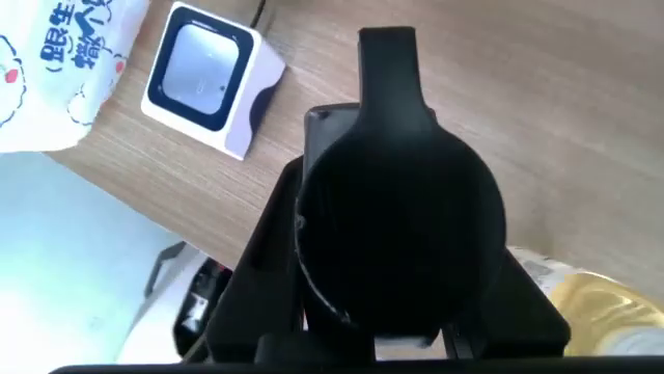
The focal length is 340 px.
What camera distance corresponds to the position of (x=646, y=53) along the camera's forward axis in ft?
0.92

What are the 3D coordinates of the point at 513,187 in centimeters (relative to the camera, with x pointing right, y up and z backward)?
(15.7, -0.2, -29.1)

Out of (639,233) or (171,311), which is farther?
(171,311)

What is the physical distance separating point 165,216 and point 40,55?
18.0 centimetres

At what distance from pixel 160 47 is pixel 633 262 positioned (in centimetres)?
43.1

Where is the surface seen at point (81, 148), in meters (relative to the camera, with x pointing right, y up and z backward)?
(-0.275, 0.041, -0.375)

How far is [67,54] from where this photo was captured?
1.062 ft

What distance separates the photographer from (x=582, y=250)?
0.914ft

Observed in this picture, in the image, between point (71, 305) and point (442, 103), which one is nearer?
point (442, 103)

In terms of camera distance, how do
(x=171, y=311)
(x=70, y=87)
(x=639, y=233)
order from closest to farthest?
(x=639, y=233) → (x=70, y=87) → (x=171, y=311)

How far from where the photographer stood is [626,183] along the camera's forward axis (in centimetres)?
27.6

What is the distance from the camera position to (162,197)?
0.35m

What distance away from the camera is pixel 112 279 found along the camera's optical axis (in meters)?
1.22

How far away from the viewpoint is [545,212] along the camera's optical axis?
0.28 meters

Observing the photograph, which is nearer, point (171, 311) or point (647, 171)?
point (647, 171)

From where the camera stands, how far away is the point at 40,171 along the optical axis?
50.44 inches

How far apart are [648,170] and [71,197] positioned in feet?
5.14

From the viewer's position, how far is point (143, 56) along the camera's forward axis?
0.37 m

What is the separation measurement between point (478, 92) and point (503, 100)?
0.02 metres

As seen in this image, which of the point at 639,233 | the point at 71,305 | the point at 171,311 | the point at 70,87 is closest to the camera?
the point at 639,233

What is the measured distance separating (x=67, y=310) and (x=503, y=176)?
1.51 metres

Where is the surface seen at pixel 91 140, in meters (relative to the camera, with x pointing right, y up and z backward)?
(-0.262, 0.049, -0.373)

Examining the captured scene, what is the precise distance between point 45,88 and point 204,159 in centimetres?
16.0
